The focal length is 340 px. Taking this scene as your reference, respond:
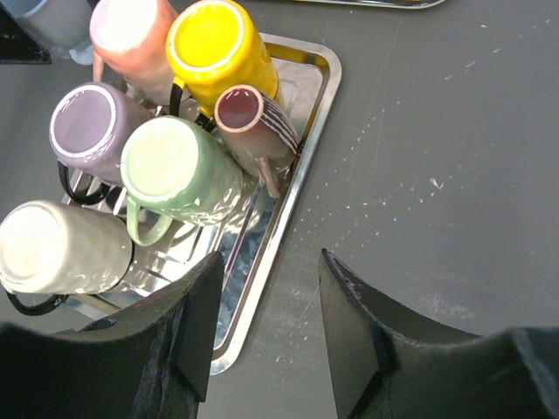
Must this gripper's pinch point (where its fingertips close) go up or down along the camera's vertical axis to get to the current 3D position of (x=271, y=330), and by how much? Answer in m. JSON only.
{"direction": "down", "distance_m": 0.091}

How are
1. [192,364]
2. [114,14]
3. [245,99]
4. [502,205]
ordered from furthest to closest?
[114,14], [502,205], [245,99], [192,364]

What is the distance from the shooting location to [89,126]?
0.305 meters

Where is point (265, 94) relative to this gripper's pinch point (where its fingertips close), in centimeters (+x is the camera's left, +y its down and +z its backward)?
(0.8, -11.5, -12.7)

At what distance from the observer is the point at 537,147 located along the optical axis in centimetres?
29.9

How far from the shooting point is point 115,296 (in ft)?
1.195

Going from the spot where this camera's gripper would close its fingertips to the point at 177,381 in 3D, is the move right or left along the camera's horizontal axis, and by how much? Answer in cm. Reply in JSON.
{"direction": "left", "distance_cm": 2.0}

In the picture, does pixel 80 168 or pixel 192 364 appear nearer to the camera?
pixel 192 364

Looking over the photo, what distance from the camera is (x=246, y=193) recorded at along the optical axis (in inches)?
13.79

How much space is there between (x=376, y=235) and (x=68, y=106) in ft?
1.018

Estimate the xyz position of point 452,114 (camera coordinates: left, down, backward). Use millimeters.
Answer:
(-164, -92, -320)

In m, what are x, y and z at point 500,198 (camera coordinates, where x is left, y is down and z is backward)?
(-0.195, -0.012, -0.298)

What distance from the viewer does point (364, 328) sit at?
0.076m

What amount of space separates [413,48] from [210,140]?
0.226 meters

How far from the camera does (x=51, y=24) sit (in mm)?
356

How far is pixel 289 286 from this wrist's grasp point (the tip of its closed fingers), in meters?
0.184

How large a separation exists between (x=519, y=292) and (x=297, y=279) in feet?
0.617

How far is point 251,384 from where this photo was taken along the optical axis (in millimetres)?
317

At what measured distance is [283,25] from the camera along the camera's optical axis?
0.378 m

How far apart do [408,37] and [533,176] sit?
0.179 metres

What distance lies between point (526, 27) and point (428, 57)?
3.53 inches

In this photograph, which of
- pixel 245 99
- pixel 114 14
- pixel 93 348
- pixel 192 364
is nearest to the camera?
pixel 93 348

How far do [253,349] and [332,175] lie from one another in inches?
7.22

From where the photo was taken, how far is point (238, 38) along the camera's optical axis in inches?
11.25

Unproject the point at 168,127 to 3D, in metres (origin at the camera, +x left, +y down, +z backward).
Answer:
(0.092, -0.070, -0.282)

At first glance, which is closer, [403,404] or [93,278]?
[403,404]
